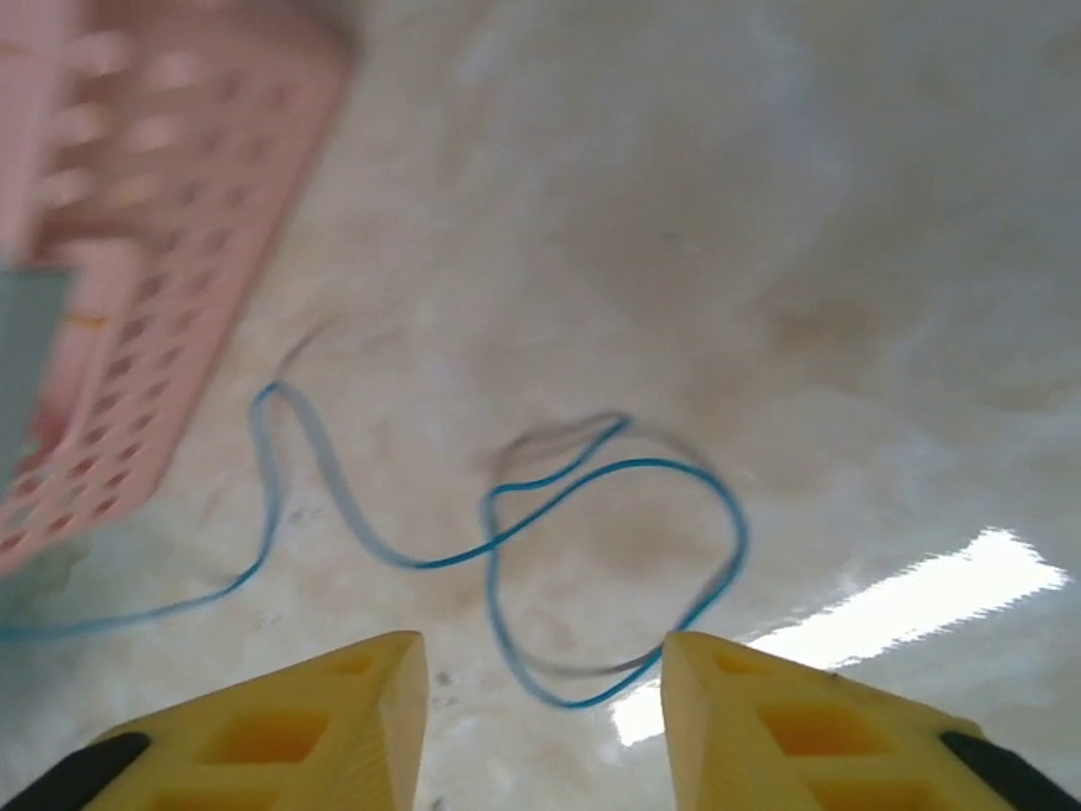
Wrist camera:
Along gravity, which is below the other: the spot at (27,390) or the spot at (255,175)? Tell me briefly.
It's the spot at (255,175).
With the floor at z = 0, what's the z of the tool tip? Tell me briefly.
The tips are 8.3 centimeters up.
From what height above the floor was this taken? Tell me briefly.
It's 15.9 centimeters up.
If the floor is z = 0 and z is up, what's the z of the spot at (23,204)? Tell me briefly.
It's 8.4 centimeters up.
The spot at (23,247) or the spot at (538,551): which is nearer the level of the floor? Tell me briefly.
The spot at (538,551) is lower.
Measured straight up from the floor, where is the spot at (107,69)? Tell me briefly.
Its height is 7.3 centimeters.
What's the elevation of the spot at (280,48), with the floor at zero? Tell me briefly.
Its height is 3.0 centimeters.
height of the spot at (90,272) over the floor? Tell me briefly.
Its height is 6.2 centimeters.
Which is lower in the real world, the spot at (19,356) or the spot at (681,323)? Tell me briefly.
It's the spot at (681,323).
